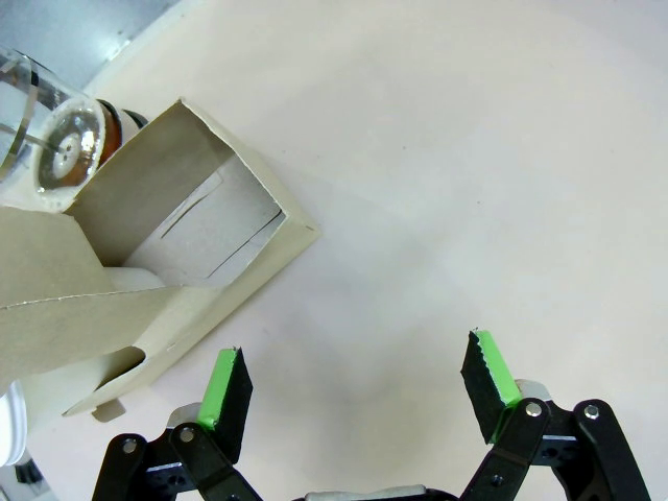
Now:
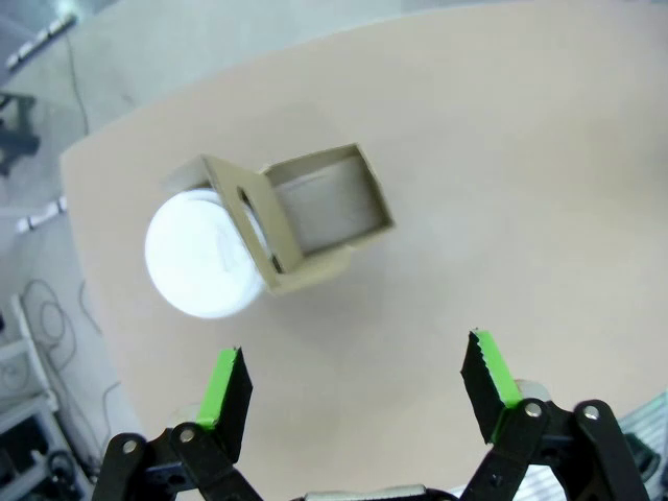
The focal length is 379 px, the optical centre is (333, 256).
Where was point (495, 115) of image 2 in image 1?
[431, 15]
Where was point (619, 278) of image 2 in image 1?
out of view
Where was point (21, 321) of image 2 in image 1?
hidden
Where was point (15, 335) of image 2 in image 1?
hidden
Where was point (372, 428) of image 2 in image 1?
out of view
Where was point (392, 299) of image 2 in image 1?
[372, 350]
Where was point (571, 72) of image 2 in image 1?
out of view
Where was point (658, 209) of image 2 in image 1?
out of view
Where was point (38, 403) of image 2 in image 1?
out of view
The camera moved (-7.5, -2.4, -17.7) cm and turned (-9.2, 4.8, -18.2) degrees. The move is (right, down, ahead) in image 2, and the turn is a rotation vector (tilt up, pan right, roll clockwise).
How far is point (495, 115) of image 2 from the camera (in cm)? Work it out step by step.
In image 1: (431, 15)
Lens distortion: too large to triangulate
Depth by eye ≈ 39.5 cm
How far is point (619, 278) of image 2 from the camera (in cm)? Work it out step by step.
In image 1: out of view, so can't triangulate
Depth by eye ≈ 39.7 cm
